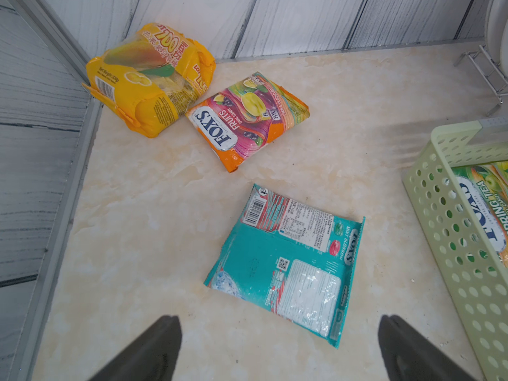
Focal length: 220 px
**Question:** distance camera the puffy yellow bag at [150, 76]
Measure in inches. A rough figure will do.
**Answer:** 13 inches

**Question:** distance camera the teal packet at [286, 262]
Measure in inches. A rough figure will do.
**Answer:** 10 inches

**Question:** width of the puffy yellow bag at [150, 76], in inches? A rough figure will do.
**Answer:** 6 inches

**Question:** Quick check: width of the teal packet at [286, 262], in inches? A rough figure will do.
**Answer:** 6 inches

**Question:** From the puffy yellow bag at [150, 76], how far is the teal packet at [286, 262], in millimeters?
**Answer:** 318 millimeters

